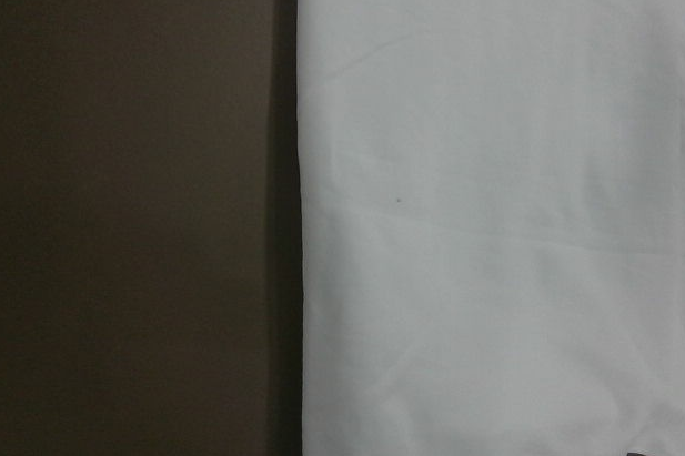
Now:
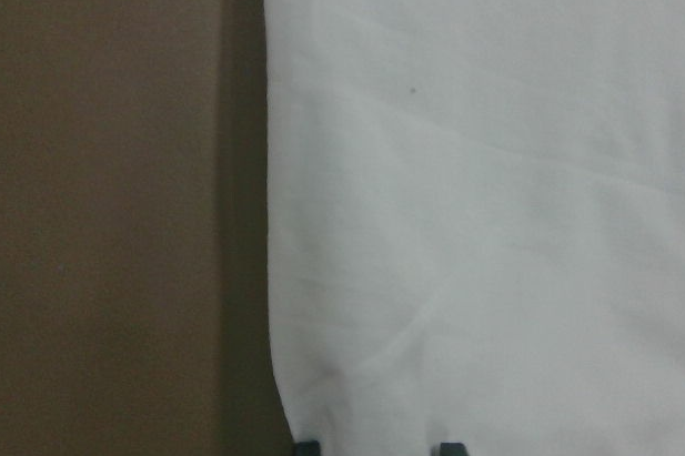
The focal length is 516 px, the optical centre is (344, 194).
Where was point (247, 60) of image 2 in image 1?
[281, 181]
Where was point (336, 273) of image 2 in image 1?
[344, 328]
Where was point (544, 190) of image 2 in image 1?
[493, 256]
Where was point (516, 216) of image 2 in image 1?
[473, 278]
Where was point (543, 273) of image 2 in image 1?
[493, 319]
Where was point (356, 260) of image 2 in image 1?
[358, 318]
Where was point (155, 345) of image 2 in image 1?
[224, 385]
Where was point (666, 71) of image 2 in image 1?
[588, 156]
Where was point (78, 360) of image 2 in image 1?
[175, 397]
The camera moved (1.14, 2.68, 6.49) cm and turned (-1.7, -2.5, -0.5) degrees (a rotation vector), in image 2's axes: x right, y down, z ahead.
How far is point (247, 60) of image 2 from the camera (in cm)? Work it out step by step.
Same point in image 1: (281, 181)
Lens distortion: small
With the camera's turn undone = (281, 181) rotated by (1.7, 2.5, 0.5) degrees = (304, 165)
Parallax in y = 165 - 60 = 105 px
Pixels from centre = 165 - 194 = -29 px
Depth = (focal length · move down - pixels from centre · move ahead) / parallax = (516 · 2.68 - (-29) · 6.49) / 105 = (1382.88 - (-188.21)) / 105 = 1571.09 / 105 = 15.0 cm
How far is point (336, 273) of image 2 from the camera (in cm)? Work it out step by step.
Same point in image 1: (344, 328)
Lens distortion: small
With the camera's turn undone = (344, 328) rotated by (1.7, 2.5, 0.5) degrees = (365, 312)
Parallax in y = 312 - 273 = 39 px
Pixels from centre = 312 - 194 = 118 px
Depth = (focal length · move down - pixels from centre · move ahead) / parallax = (516 · 2.68 - 118 · 6.49) / 39 = (1382.88 - 765.82) / 39 = 617.06 / 39 = 15.8 cm
